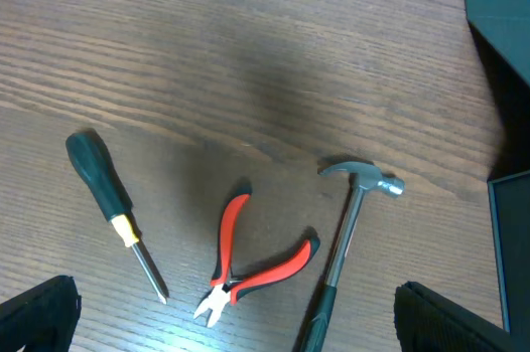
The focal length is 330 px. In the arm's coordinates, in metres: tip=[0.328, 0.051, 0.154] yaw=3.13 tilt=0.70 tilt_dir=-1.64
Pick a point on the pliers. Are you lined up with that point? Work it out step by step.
Pliers: pixel (229, 291)
Where the gripper would land if it went straight down: (226, 275)
Offset right in the image ≈ 0.003 m
Offset up in the image ≈ -0.011 m
Image right, in the arm's axes = (cos(yaw), sin(yaw)) = (cos(3.13), sin(3.13)) = (-1.000, 0.012)
Image up, in the arm's axes = (-sin(yaw), cos(yaw)) = (-0.012, -1.000)
Move = offset right * image right + offset up * image up = 0.003 * (-1.000, 0.012) + (-0.011) * (-0.012, -1.000) = (-0.003, 0.011) m
New position = tip + move = (0.328, 0.051) + (-0.003, 0.011) = (0.325, 0.062) m
Distance to move = sqrt((-0.003)^2 + 0.011^2) = 0.011 m
Lined up (within 0.02 m)? 0.011 < 0.02, so yes
